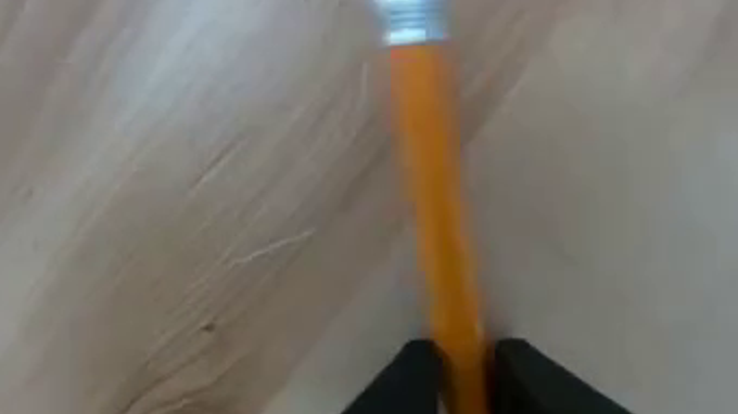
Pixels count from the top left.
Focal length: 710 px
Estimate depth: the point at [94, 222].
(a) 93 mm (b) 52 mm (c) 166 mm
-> (a) 93 mm
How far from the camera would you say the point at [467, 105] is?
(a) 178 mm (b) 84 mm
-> (b) 84 mm
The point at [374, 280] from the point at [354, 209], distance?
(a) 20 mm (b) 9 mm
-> (b) 9 mm
